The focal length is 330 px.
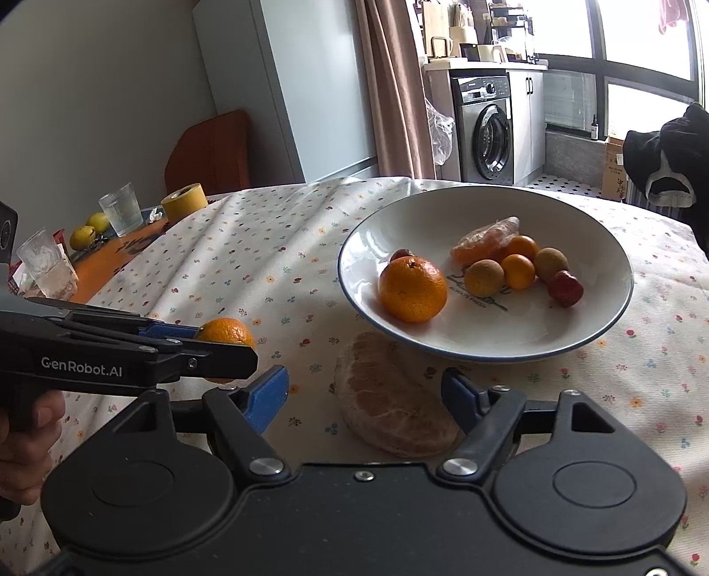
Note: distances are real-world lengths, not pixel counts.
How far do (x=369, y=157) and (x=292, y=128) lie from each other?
1.098ft

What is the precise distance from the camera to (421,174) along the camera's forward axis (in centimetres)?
122.4

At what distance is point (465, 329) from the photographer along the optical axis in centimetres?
19.7

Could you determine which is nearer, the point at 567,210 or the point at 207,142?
the point at 567,210

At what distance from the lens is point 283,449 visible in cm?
15.7

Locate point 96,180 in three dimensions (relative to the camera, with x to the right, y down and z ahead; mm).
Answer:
(-1021, -426, 893)

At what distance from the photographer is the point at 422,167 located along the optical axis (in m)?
1.220

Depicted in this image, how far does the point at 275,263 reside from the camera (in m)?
0.297

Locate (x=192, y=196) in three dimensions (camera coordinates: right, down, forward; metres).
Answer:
(-0.287, -0.160, 0.482)

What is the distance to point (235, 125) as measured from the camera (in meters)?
0.959

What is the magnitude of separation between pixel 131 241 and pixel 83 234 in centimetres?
23.8

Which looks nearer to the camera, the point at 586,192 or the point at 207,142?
the point at 207,142

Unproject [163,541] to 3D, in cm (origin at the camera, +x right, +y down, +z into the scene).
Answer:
(-3.0, 3.8, 3.2)

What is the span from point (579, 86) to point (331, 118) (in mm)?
2146

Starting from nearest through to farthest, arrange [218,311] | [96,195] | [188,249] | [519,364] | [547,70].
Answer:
[519,364] → [218,311] → [188,249] → [96,195] → [547,70]

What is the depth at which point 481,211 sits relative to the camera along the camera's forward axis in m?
0.277

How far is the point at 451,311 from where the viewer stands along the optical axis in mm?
213

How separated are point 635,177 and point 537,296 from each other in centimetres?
94.0

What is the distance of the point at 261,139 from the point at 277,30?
1.284 ft

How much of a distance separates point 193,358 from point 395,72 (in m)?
1.169

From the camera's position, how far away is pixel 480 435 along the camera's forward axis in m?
0.067

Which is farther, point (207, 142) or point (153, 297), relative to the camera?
point (207, 142)

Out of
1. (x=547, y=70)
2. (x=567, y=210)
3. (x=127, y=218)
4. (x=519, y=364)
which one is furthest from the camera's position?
(x=547, y=70)
